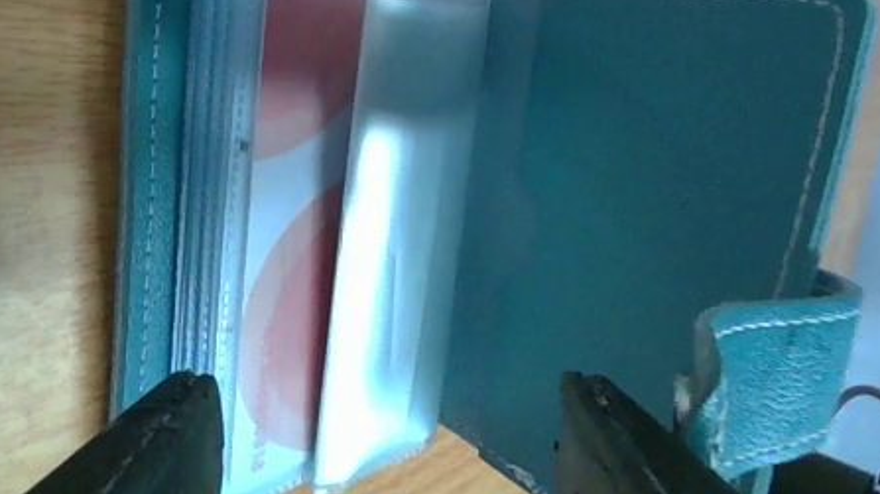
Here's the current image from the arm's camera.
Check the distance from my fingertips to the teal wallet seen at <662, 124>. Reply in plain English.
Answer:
Straight-line range from the fingertips to the teal wallet seen at <662, 124>: 64 mm.
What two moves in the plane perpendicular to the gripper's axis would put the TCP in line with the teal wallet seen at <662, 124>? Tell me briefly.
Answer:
It's 43 mm to the right and 21 mm up.
